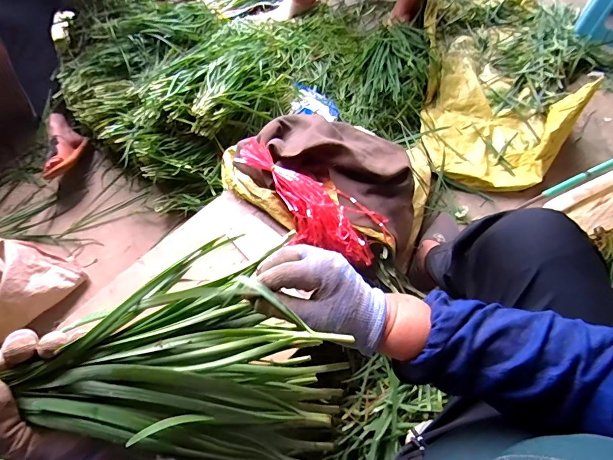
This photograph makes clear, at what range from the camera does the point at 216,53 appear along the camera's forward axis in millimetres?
1153

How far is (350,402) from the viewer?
73.2 cm

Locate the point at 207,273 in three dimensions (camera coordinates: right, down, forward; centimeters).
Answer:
(-19.0, 8.3, 71.4)

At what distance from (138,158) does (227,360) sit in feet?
2.838

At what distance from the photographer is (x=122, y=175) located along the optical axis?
117.8 cm

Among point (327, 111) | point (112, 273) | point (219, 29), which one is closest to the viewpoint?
point (112, 273)

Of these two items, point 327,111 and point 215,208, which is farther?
point 327,111

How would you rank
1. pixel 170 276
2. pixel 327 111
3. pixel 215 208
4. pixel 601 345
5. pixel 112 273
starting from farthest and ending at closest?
pixel 327 111 > pixel 112 273 > pixel 215 208 > pixel 170 276 > pixel 601 345

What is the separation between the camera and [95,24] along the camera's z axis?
1.261 meters

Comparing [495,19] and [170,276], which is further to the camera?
[495,19]

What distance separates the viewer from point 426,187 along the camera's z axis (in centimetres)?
91.9

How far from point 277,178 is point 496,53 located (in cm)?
105.0

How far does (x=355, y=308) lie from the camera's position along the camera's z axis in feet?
1.099

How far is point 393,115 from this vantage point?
1132mm

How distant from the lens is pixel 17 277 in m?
0.897

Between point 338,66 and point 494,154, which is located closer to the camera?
point 494,154

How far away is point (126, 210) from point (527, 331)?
3.570 ft

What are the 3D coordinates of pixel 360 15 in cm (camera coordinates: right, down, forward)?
(21.3, -84.9, 147.2)

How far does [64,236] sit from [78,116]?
363 mm

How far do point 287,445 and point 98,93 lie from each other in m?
1.145

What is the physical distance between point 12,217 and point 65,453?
1065mm

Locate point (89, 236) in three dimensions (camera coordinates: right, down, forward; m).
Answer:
(-0.637, 0.020, 1.089)

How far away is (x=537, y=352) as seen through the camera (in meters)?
0.317
